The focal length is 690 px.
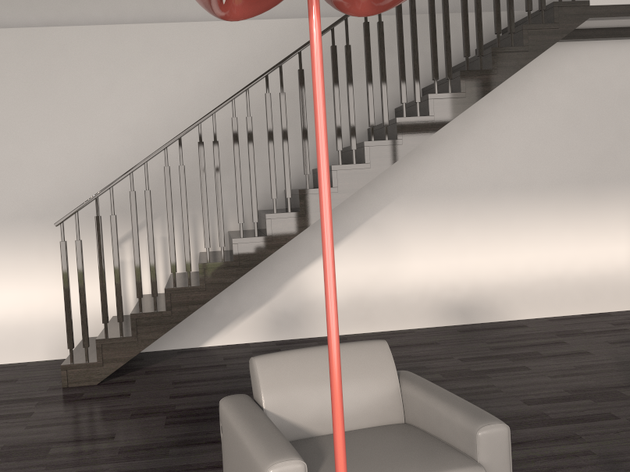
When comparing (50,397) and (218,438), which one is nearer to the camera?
(218,438)

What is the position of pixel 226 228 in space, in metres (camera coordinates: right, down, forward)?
(-0.82, -0.07, 6.40)

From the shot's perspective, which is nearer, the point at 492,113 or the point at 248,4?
the point at 248,4

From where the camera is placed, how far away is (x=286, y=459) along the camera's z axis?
2347mm

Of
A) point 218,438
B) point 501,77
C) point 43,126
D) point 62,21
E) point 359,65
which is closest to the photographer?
point 218,438

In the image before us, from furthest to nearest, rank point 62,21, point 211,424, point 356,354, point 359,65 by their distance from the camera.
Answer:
point 62,21 > point 359,65 > point 211,424 > point 356,354

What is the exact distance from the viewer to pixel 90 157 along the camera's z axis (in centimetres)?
616

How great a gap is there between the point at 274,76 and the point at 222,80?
0.48 metres

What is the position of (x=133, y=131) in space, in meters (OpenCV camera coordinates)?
(-1.65, -0.95, 6.21)

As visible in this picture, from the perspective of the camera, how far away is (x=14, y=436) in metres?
4.26

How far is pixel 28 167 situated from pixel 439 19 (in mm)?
4055

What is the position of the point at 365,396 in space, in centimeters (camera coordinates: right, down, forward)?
(22, 70, 307)

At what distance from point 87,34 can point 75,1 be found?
1.18 m

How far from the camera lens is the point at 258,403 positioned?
9.77 ft

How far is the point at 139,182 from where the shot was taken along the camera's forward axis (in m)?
6.25

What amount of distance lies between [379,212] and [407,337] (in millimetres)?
1193

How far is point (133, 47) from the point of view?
20.2 ft

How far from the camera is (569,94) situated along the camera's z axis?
684 centimetres

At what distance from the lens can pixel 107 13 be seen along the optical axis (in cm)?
705

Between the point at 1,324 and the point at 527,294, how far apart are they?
496cm

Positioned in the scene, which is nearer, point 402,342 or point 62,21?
point 402,342

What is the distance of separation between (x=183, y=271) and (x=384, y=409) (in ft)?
11.9

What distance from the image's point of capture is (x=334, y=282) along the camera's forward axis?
3.02 feet
